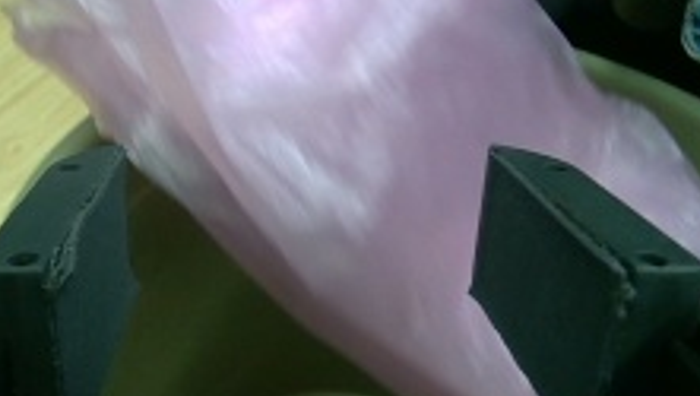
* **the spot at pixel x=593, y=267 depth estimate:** 8.3 cm
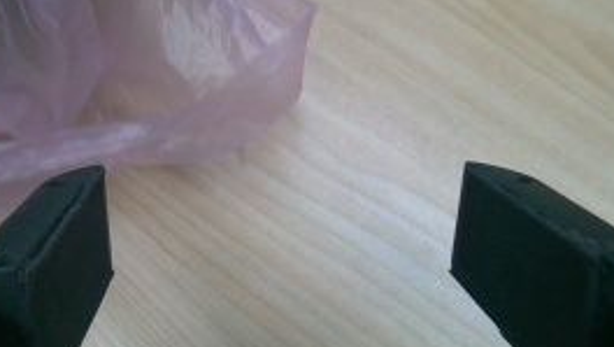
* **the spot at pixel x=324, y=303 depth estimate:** 17.2 cm
